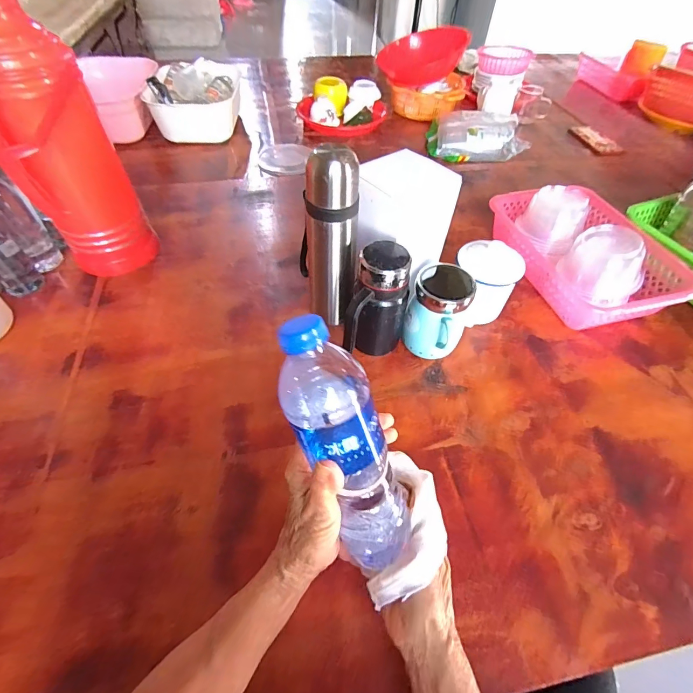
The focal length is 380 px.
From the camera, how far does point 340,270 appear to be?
51.7 centimetres

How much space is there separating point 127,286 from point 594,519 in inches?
29.42

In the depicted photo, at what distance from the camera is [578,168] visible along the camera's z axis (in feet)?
2.97

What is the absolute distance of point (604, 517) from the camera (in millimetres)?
424

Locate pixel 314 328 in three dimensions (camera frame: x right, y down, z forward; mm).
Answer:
(-21, -12, 244)

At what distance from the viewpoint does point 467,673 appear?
0.908ft

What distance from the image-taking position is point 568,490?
1.449ft

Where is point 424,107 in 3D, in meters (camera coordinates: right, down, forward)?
(0.227, -0.692, 1.093)

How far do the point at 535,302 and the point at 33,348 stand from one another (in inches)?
30.81

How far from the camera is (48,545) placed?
1.284 feet

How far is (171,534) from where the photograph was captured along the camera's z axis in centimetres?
40.2

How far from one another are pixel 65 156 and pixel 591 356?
78.7 cm

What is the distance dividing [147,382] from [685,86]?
4.838ft

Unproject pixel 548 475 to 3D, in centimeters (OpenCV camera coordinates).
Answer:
(24.2, 15.5, 45.3)

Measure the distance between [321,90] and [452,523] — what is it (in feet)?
3.68

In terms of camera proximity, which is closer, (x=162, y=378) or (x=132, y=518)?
(x=132, y=518)

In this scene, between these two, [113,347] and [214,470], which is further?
[113,347]

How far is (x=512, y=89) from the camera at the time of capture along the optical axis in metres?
1.04

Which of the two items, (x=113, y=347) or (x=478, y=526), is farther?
(x=113, y=347)

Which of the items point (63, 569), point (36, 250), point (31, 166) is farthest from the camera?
point (36, 250)

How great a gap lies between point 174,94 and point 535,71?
1.30m

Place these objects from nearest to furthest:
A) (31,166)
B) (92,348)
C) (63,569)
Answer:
(63,569)
(31,166)
(92,348)

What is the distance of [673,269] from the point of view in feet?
1.92
